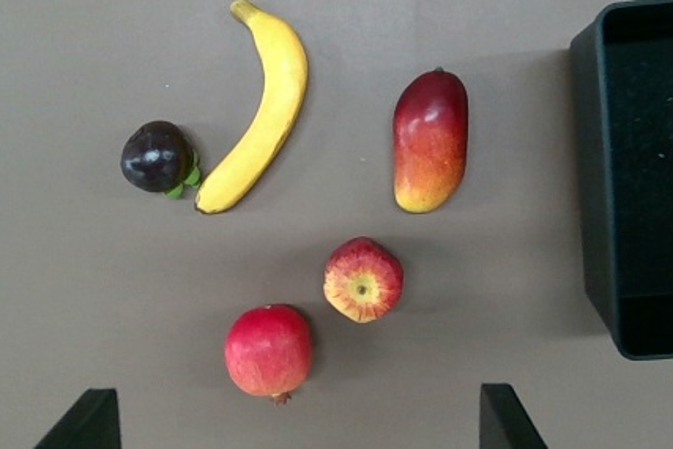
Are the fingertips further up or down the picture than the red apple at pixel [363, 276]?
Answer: The fingertips are further down in the picture.
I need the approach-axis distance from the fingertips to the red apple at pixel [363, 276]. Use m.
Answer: In the gripper's forward direction, the gap from the tips to the red apple at pixel [363, 276] measures 0.344 meters.
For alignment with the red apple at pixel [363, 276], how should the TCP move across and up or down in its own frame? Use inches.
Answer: To center the red apple at pixel [363, 276] on the tool axis, the gripper moves 1.1 inches right and 2.3 inches down.
